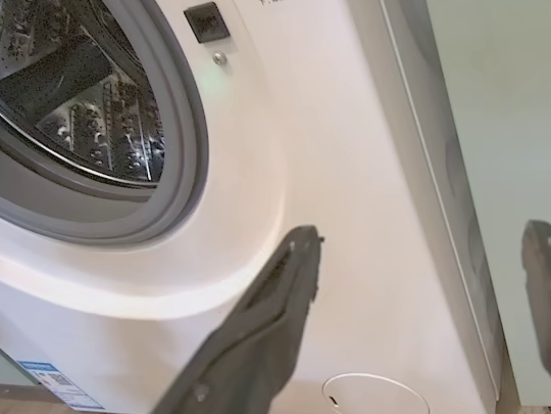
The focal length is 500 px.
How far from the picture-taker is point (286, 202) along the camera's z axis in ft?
1.227

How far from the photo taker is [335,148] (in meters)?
0.320

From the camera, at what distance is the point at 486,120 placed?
0.271 meters

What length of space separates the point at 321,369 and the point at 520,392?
0.191 metres

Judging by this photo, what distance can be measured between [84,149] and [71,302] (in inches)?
6.54

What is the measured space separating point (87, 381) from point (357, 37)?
61.9 centimetres

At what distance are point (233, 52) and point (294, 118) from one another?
0.056 meters

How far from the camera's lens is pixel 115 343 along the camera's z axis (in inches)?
24.52

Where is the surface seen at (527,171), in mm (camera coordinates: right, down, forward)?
(153, -20, 282)

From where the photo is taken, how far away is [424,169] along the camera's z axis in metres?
0.319

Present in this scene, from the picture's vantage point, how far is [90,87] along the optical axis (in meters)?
0.700

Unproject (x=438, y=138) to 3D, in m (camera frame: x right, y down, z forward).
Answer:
(0.103, -0.043, 0.307)

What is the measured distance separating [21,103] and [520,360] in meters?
0.577

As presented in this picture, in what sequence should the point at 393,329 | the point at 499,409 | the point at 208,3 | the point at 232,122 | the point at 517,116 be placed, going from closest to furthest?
the point at 517,116
the point at 208,3
the point at 232,122
the point at 393,329
the point at 499,409

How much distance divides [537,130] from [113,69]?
612mm

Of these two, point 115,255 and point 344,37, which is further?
point 115,255

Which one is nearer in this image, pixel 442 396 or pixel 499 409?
pixel 442 396

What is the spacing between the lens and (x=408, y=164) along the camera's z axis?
1.024 feet

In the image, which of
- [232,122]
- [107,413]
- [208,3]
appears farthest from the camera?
[107,413]

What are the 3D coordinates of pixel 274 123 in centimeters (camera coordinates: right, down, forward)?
(0.0, -5.5, 33.8)

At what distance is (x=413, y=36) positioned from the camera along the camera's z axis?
0.269 metres

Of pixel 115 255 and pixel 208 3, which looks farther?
pixel 115 255

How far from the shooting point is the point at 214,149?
1.285 feet
